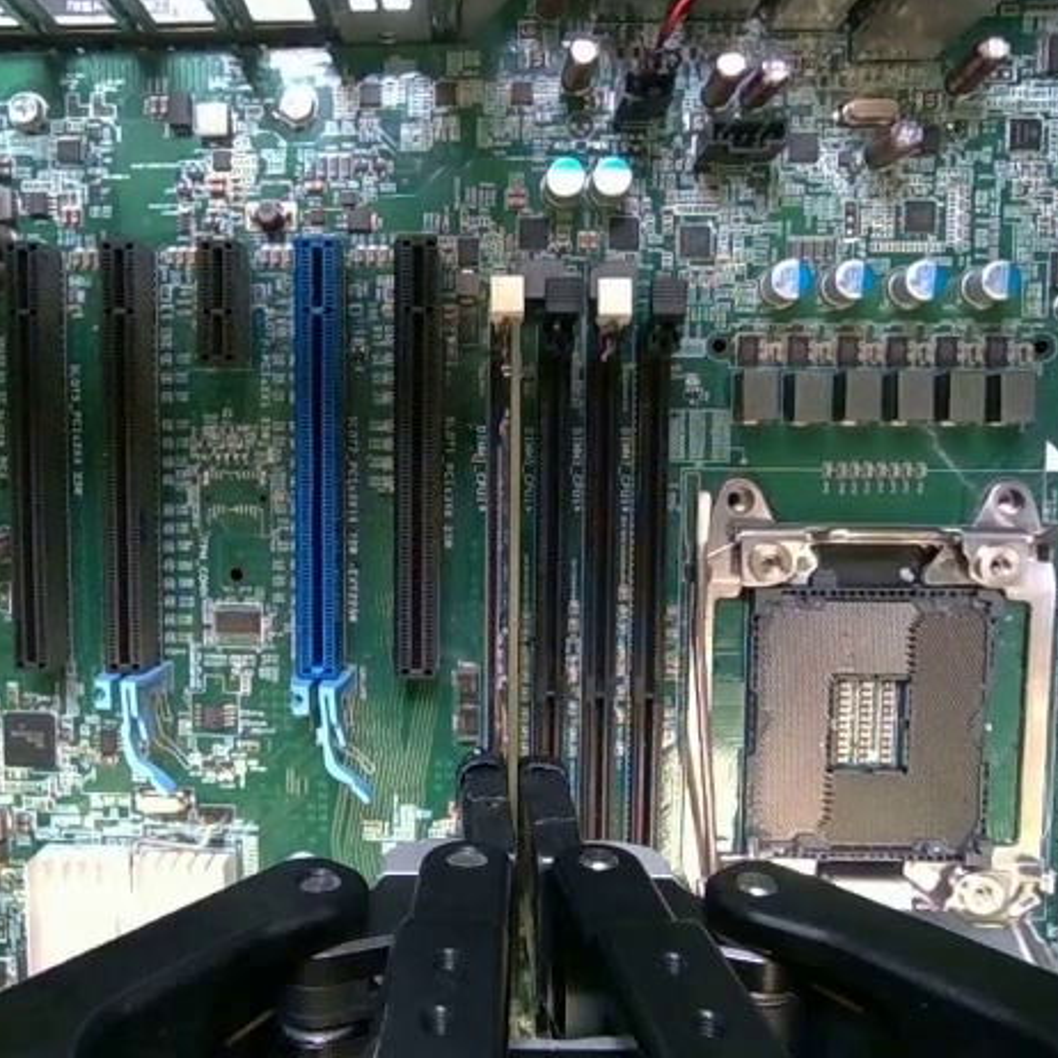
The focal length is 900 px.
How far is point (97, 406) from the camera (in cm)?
19.5
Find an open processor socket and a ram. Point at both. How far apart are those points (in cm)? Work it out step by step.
Open processor socket: at (889, 713), depth ≈ 19.0 cm
Ram: at (502, 532), depth ≈ 19.2 cm
Offset in the image plane ≈ 9.1 cm
Depth offset = 19.2 − 19.0 = 0.2 cm
Distance = √(offset in the image plane² + depth offset²) = √(9.1² + 0.2²) = 9.1 cm
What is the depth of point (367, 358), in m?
0.192
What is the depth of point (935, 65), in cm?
18.3
